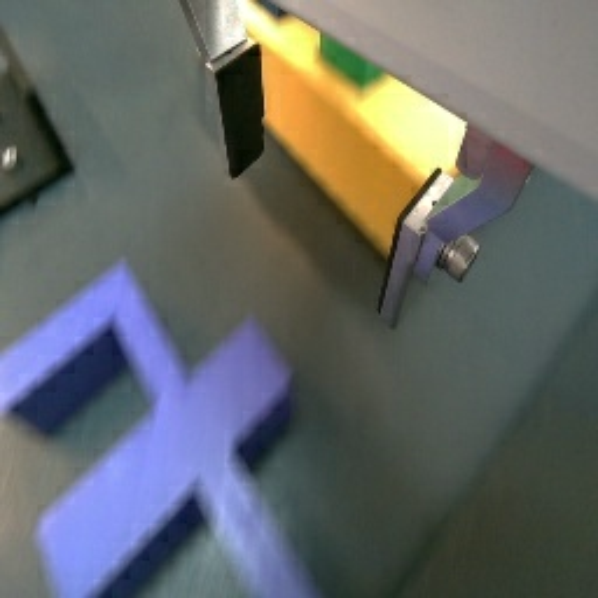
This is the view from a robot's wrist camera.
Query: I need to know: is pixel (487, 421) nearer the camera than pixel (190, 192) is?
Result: Yes.
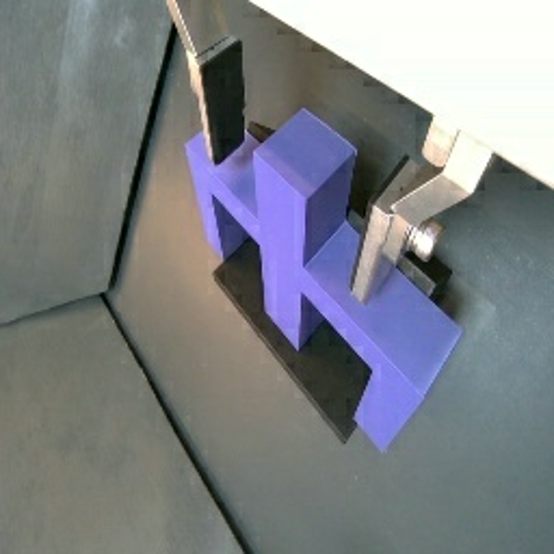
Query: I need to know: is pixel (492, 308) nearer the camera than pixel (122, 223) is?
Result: Yes.
